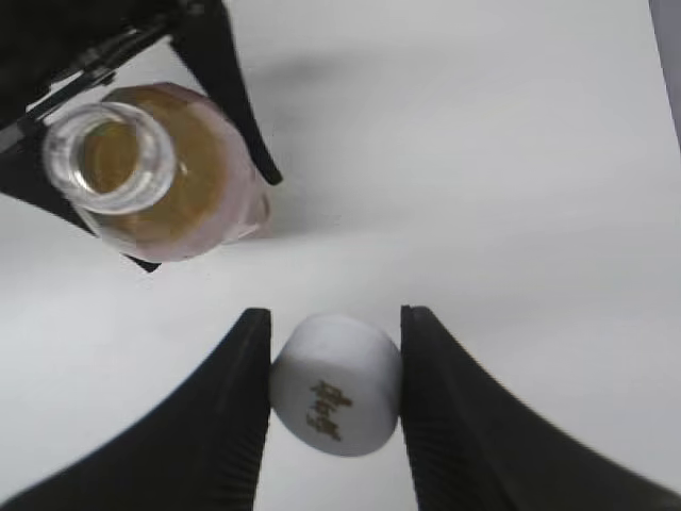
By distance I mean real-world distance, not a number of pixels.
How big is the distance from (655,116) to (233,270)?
337 millimetres

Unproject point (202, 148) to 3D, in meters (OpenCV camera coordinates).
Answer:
(-0.043, -0.027, 0.161)

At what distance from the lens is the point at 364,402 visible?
0.338 ft

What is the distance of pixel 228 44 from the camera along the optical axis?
203 mm

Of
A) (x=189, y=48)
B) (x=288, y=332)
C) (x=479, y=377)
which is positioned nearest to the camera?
(x=479, y=377)

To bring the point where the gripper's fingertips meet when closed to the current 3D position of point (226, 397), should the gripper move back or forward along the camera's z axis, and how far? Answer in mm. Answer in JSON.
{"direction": "back", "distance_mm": 39}

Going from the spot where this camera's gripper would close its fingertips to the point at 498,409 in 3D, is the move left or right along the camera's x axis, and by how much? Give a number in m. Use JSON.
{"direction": "right", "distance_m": 0.024}

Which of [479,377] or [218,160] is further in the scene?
[218,160]

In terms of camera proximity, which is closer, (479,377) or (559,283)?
(479,377)

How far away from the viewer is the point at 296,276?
35.3cm

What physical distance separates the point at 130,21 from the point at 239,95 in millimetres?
46

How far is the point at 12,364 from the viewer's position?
324 mm

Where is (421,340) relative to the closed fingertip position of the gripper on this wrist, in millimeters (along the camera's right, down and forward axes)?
(16, -6, -22)

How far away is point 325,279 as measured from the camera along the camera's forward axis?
1.166ft

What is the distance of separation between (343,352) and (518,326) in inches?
11.71

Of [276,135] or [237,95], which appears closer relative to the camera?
[237,95]

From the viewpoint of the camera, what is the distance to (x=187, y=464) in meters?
0.07

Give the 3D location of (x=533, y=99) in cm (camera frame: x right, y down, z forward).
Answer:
(14.2, -10.1, 39.0)

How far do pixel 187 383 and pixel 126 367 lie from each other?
0.28 metres

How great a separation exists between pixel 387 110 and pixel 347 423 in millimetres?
299

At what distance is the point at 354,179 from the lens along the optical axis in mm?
365

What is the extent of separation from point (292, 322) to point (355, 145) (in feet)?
0.43

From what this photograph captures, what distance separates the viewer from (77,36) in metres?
0.18

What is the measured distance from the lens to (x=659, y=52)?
410 mm

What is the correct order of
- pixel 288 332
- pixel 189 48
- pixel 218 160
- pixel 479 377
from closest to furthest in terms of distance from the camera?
pixel 479 377 < pixel 218 160 < pixel 189 48 < pixel 288 332

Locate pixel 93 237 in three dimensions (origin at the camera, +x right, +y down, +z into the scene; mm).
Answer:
(-160, 1, 337)

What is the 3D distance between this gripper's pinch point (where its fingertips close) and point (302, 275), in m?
0.23
